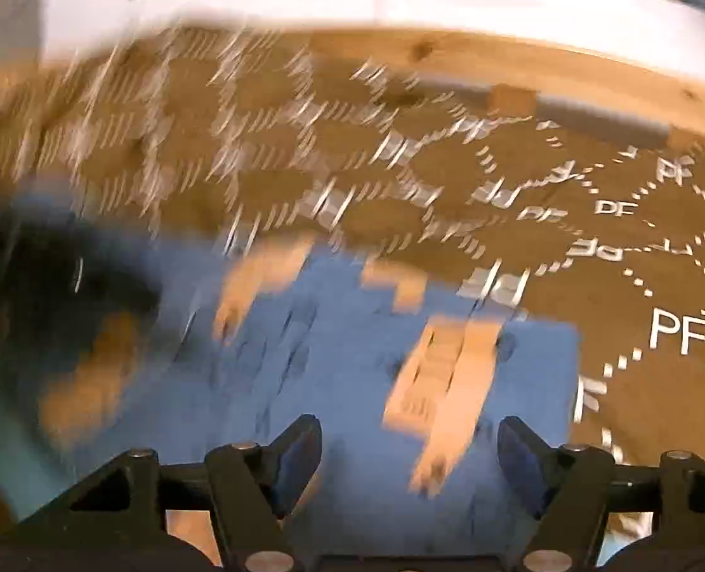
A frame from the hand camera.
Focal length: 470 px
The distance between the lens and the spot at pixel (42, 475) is 8 inches.
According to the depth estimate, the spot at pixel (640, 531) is 6 inches from the camera.
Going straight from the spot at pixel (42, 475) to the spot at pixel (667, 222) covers 17 inches.
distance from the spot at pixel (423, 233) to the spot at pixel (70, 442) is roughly 10 inches
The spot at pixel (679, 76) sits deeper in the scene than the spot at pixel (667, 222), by 2 inches.
